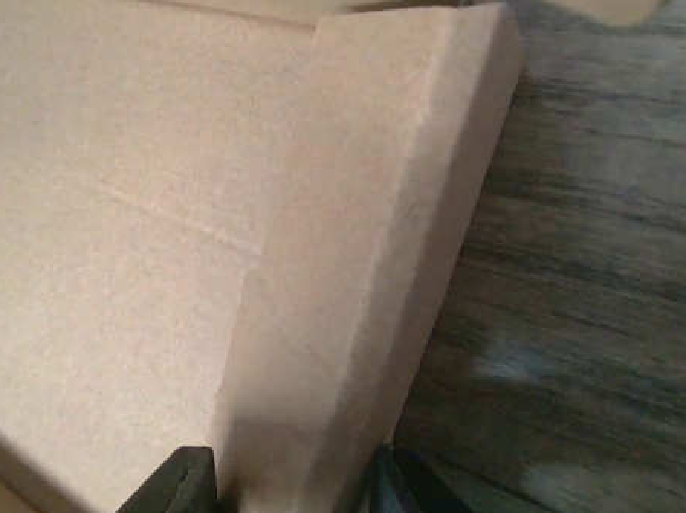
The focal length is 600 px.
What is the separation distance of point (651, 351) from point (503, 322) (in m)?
0.02

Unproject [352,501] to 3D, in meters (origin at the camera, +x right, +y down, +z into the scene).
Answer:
(0.001, 0.040, 0.096)

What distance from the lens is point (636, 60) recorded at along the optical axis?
85 millimetres

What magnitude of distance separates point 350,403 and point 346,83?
47mm

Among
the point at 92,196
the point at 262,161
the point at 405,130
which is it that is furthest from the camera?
the point at 92,196

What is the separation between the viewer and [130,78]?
13.4 cm

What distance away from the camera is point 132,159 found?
0.13 metres

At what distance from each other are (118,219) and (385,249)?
8.0cm

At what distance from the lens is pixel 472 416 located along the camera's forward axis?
98 millimetres

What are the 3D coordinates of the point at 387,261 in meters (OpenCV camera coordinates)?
(0.006, 0.001, 0.085)

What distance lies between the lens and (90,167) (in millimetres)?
141

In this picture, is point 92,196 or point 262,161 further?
point 92,196

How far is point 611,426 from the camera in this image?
0.09m

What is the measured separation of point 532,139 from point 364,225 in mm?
29

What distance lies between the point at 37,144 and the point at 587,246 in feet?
0.43

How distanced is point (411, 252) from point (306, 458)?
0.114ft

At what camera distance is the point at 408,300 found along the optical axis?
0.09 m

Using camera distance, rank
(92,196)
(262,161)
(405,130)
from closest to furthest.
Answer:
(405,130) < (262,161) < (92,196)

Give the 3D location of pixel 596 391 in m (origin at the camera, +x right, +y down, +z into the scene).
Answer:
(0.036, 0.019, 0.089)

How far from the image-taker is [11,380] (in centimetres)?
16.1

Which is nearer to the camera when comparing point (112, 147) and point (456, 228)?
point (456, 228)

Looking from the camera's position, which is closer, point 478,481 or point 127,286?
point 478,481

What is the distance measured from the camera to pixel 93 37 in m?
0.14
